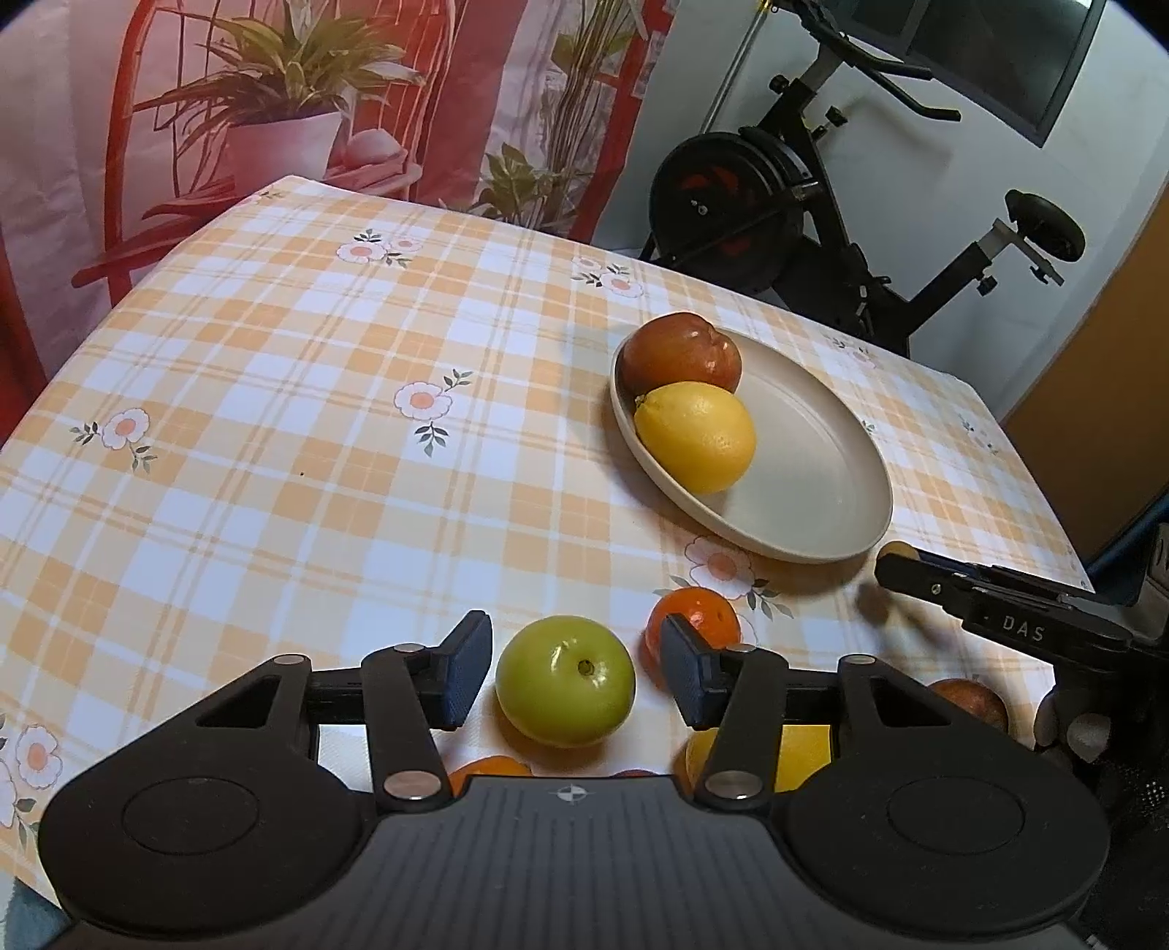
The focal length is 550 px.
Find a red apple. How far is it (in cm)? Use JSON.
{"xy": [680, 353], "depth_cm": 28.2}
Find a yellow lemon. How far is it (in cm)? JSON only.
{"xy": [698, 437], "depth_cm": 25.1}
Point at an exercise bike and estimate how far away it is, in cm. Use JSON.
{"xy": [819, 205], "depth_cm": 109.5}
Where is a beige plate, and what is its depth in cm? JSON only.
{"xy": [826, 468], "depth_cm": 34.0}
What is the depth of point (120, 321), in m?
0.254
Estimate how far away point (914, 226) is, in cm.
112.7
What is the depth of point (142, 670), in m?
0.153
